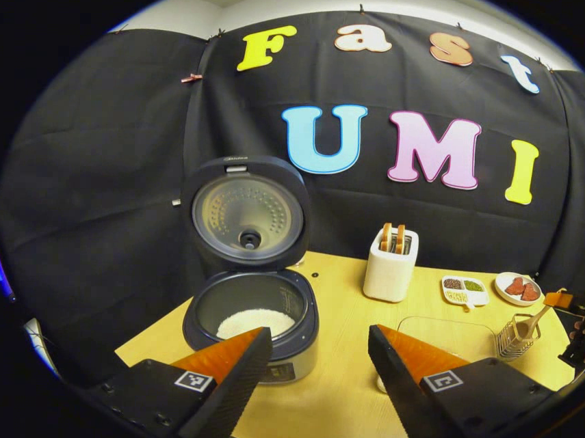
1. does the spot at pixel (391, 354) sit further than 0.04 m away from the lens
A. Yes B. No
A. Yes
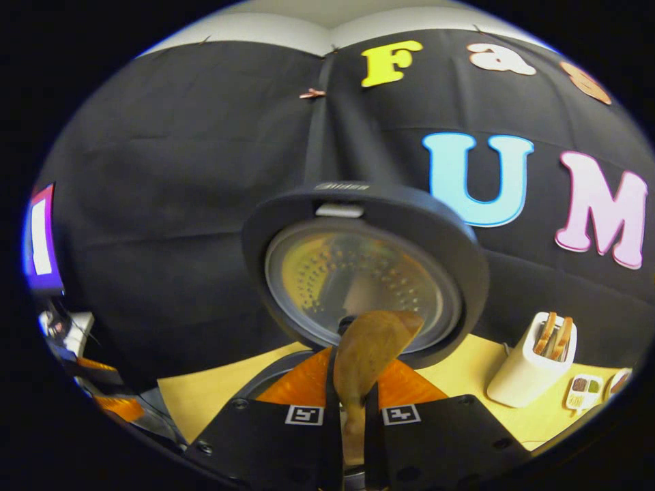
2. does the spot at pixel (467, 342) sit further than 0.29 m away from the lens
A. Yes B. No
A. Yes
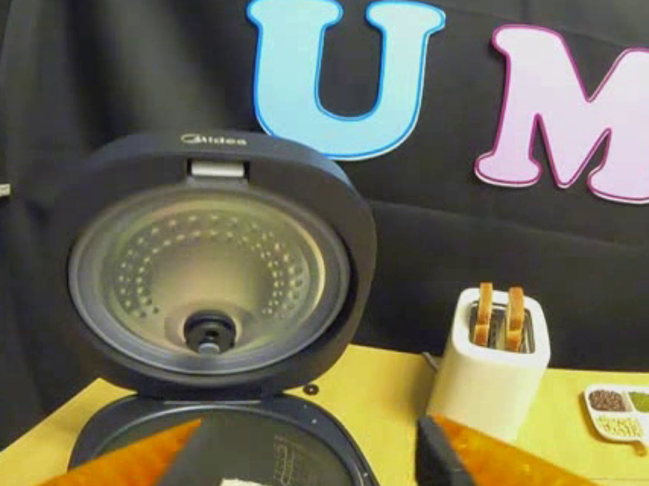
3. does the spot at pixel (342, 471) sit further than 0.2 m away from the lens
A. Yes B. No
A. Yes
